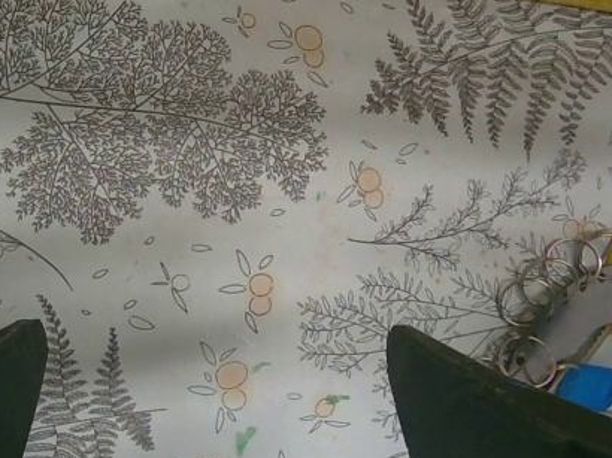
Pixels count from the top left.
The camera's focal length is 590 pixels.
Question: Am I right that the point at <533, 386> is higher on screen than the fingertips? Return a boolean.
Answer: false

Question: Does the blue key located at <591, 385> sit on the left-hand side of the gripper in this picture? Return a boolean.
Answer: false

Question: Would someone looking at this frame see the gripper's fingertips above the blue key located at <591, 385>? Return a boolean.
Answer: true

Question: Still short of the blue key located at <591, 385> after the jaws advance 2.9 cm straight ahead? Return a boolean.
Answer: true

